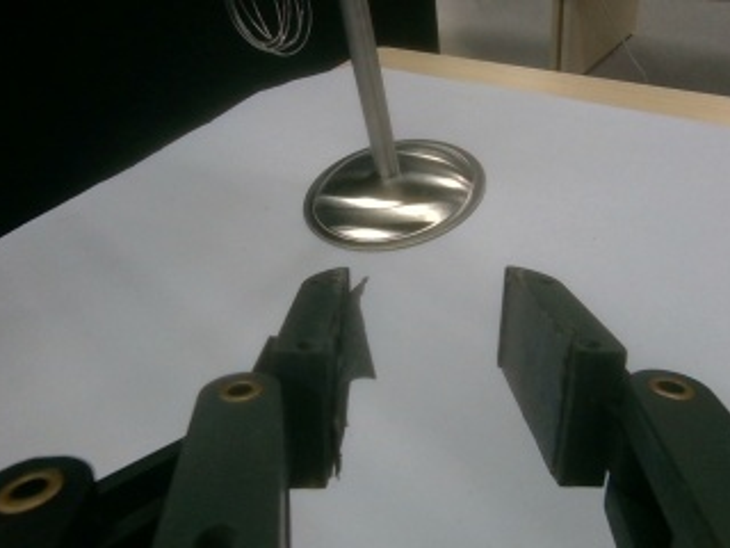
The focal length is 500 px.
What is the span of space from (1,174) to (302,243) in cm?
35.4

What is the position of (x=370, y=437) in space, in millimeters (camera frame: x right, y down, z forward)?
(3, 83, 250)

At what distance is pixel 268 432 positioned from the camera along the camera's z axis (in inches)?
2.45

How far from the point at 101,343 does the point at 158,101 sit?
32.6 cm

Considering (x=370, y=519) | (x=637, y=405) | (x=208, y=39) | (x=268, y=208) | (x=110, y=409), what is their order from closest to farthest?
(x=637, y=405) → (x=370, y=519) → (x=110, y=409) → (x=268, y=208) → (x=208, y=39)

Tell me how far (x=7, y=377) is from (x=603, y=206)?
421 mm

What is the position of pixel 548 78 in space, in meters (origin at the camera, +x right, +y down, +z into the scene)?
(0.193, -0.205, 0.513)

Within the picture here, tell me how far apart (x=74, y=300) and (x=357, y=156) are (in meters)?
0.253

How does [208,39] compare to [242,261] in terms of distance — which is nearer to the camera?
[242,261]

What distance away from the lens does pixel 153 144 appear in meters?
0.563

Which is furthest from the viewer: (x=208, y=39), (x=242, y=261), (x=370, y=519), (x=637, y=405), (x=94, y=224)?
(x=208, y=39)

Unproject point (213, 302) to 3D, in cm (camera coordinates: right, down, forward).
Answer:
(-10.5, 2.0, 34.8)

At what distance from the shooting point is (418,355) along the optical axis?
0.917 ft

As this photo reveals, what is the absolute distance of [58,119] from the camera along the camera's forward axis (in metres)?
0.515

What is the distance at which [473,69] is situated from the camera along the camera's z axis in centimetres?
56.1

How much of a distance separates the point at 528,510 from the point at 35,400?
30.0 cm

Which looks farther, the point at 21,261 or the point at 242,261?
the point at 21,261

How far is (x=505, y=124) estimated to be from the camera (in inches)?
17.24

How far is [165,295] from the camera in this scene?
365 mm

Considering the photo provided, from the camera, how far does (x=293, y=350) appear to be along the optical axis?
75mm

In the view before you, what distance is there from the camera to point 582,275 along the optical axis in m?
0.296

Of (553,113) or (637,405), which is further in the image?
(553,113)

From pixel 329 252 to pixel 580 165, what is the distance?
0.202 meters
